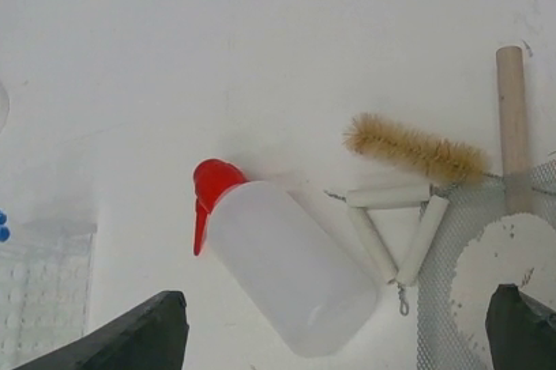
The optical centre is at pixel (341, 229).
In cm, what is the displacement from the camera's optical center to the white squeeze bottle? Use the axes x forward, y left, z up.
(32.1, 1.9, -3.0)
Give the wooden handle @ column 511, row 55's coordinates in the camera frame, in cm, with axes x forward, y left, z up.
(31.6, -9.2, 9.4)
